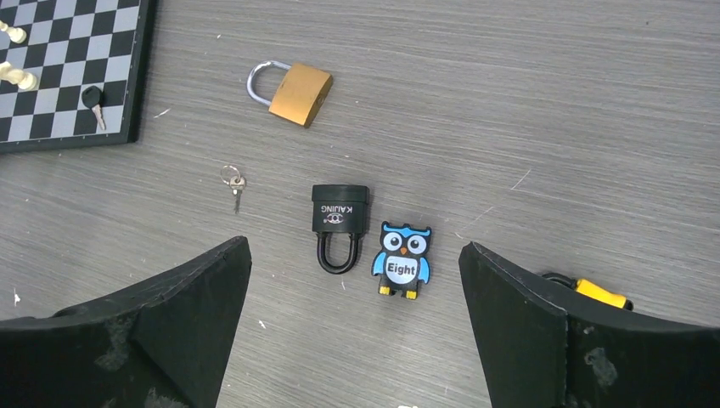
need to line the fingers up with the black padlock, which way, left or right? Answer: Pretty sure it's left.
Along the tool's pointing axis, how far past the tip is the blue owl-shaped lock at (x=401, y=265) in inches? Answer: 3.7 inches from the fingertips.
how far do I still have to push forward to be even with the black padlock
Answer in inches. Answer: Roughly 6.0 inches.
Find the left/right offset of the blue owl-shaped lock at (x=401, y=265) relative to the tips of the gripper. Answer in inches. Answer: Roughly 1.6 inches to the right for the blue owl-shaped lock at (x=401, y=265).
